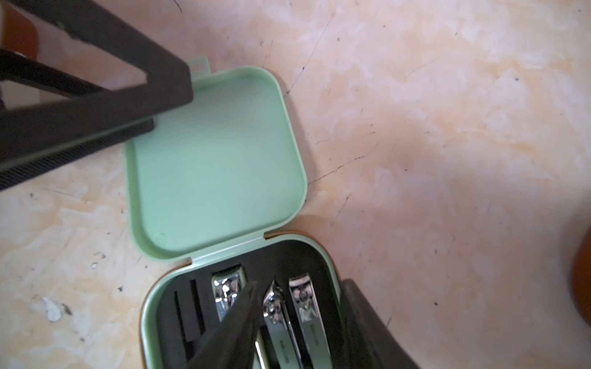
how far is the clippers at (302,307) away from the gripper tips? Approx. 3.1 cm
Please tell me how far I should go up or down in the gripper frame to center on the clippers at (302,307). Down: 2.7 cm
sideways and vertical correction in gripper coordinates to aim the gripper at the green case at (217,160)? Left: 5.4 cm; up: 3.7 cm
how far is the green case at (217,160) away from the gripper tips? Approx. 9.6 cm
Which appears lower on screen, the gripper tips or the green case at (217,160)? The gripper tips
